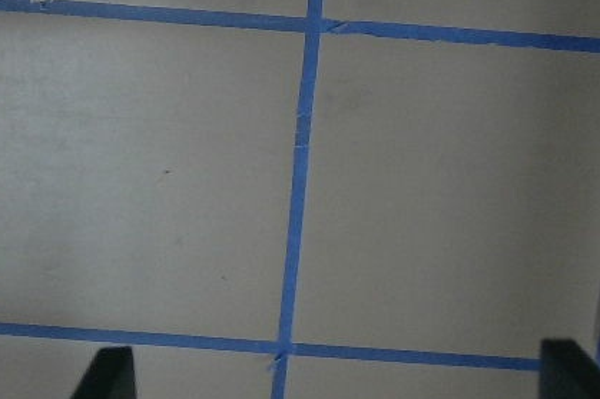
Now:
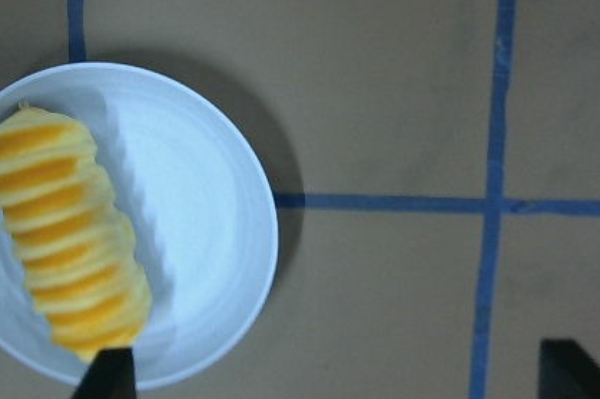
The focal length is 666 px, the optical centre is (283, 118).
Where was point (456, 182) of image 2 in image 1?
[281, 2]
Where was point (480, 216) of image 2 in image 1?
[302, 34]
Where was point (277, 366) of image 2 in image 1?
[123, 170]
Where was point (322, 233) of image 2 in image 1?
[165, 46]
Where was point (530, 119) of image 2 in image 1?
out of view
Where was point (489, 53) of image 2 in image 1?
out of view
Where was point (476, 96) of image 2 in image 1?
out of view
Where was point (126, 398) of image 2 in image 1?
on the gripper
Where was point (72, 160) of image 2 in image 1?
moved
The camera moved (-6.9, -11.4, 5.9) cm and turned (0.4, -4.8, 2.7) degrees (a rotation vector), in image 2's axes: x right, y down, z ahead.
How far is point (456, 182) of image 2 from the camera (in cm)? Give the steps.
In image 1: (281, 2)
Lens distortion: small
Corrected for the turn = (281, 2) rotated by (-0.4, 4.8, -2.7) degrees = (331, 5)
Disparity in y = 5 − 182 = -177 px
Pixels from centre = 5 − 118 = -113 px
Depth = (focal length × move down − pixels from centre × move ahead) / disparity = (666 × (-11.4) − (-113) × 5.9) / (-177) = (-7592.4 − (-666.7)) / (-177) = -6925.7 / (-177) = 39.1 cm
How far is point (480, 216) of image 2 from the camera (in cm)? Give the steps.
In image 1: (302, 34)
Lens distortion: small
Corrected for the turn = (302, 34) rotated by (-0.4, 4.8, -2.7) degrees = (354, 36)
Disparity in y = 36 − 216 = -180 px
Pixels from centre = 36 − 118 = -82 px
Depth = (focal length × move down − pixels from centre × move ahead) / disparity = (666 × (-11.4) − (-82) × 5.9) / (-180) = (-7592.4 − (-483.8)) / (-180) = -7108.6 / (-180) = 39.5 cm
